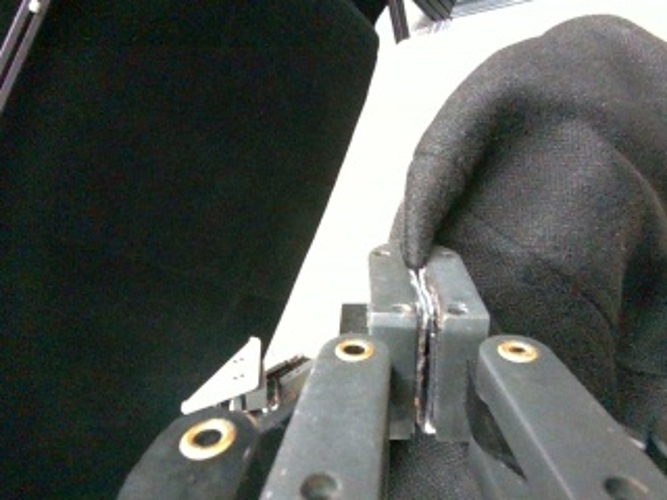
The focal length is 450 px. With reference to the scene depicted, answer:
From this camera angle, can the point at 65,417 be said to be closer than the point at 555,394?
No

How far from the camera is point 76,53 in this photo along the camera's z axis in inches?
41.66

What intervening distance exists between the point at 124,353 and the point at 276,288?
46.7cm

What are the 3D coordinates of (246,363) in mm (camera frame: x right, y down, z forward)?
(-81, 108, 441)

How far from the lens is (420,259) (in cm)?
10.7

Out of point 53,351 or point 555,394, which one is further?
point 53,351

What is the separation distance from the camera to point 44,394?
1208mm

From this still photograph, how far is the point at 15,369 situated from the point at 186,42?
908 mm

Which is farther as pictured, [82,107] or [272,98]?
[272,98]

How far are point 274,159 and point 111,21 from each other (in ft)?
1.692

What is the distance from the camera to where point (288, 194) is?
143.7cm

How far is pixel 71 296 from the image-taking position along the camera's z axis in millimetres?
1181

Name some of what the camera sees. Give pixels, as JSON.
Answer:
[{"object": "black cloth", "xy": [597, 196]}]

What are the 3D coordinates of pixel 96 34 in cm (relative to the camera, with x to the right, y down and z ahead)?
(-53.6, -49.2, 107.2)

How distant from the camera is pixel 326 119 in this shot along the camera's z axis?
4.760ft

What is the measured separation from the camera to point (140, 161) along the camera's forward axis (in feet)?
3.886

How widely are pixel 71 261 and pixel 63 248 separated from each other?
0.119 feet

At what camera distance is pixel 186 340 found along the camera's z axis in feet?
4.500
